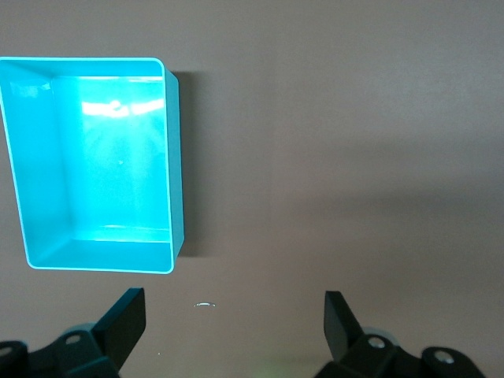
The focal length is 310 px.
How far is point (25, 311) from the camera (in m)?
0.630
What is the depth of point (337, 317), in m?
0.125
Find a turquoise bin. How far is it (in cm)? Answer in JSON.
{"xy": [91, 125], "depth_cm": 53.7}
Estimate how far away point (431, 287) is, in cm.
58.5
